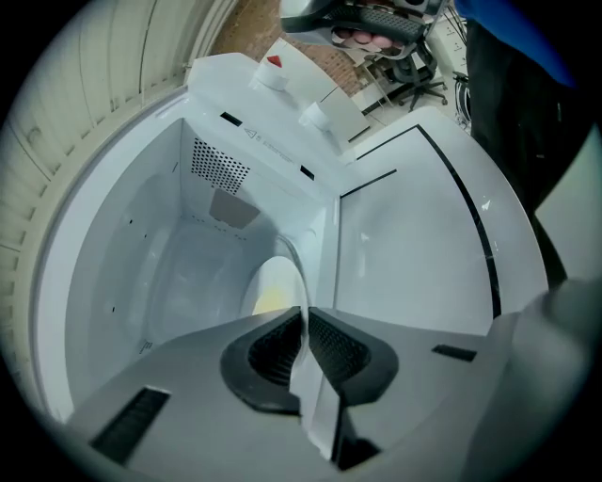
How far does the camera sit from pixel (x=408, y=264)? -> 11.5 centimeters.
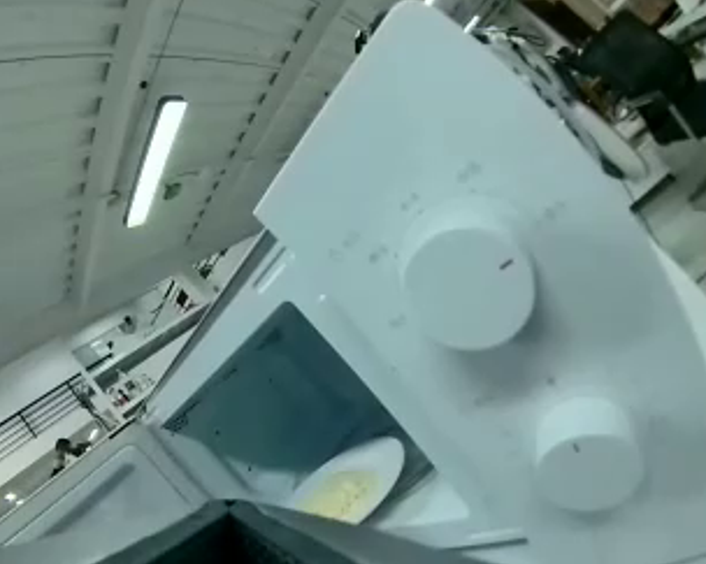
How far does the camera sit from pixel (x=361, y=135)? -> 11.0 centimeters.
